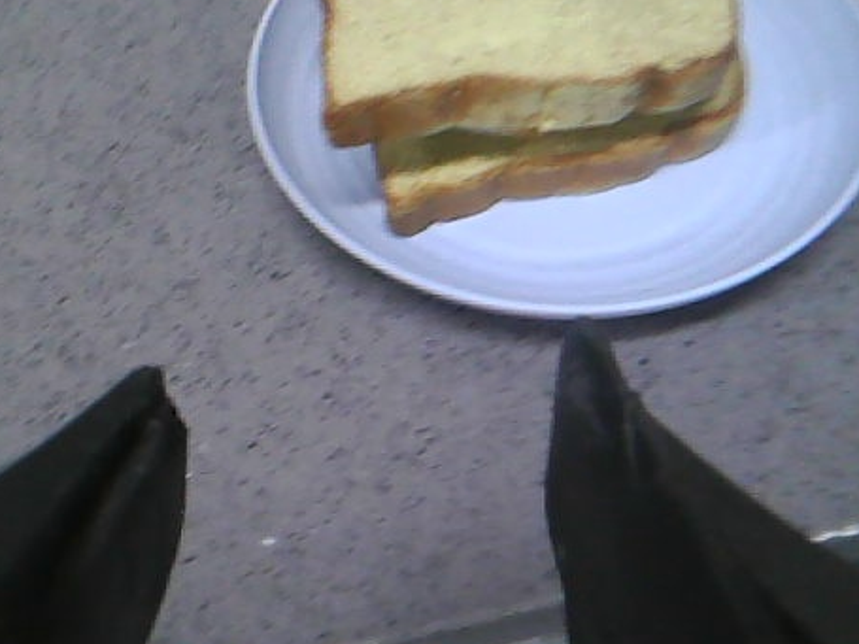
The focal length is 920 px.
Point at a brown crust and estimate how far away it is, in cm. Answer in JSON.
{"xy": [584, 172], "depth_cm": 32.3}
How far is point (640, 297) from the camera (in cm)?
28.9
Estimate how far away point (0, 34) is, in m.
0.42
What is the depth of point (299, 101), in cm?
35.9
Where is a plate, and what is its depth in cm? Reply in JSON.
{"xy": [673, 238], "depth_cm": 31.9}
